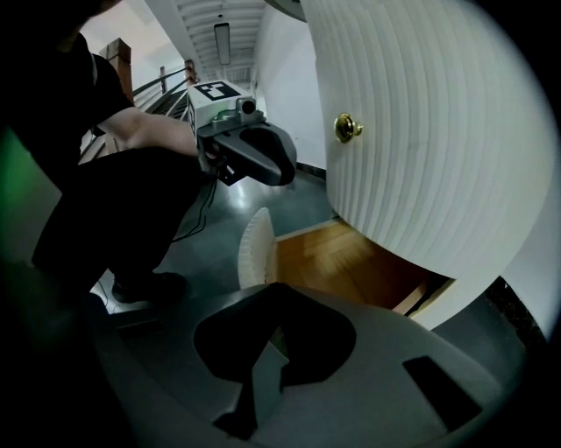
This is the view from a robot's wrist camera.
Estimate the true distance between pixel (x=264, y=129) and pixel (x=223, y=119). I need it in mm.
60mm.

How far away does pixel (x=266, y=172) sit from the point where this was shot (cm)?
13.6cm.

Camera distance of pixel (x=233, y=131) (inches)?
6.2in.

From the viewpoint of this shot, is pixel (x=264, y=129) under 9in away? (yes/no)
Yes.

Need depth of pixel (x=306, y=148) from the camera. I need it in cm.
126.1cm.

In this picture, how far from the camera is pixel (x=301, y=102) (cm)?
100.5cm.

